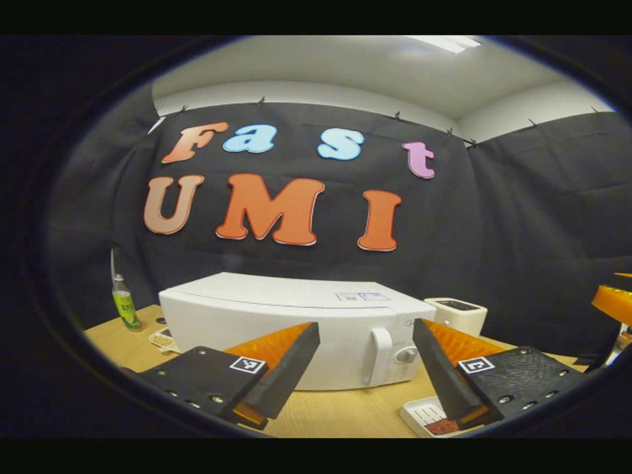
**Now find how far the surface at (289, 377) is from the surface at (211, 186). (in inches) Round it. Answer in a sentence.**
The vector from the surface at (211, 186) to the surface at (289, 377) has a length of 33 inches.

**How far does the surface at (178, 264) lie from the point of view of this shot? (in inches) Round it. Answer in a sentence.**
The depth at the surface at (178, 264) is 27 inches.

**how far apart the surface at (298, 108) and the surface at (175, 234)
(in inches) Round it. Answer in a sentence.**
The 3D distance between the surface at (298, 108) and the surface at (175, 234) comes to 32 inches.

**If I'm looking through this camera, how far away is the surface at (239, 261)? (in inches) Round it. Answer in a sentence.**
Measured from the camera, the surface at (239, 261) is 28 inches away.

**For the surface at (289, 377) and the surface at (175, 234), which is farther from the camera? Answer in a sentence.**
Measured from the camera, the farther of the surface at (289, 377) and the surface at (175, 234) is the surface at (175, 234).

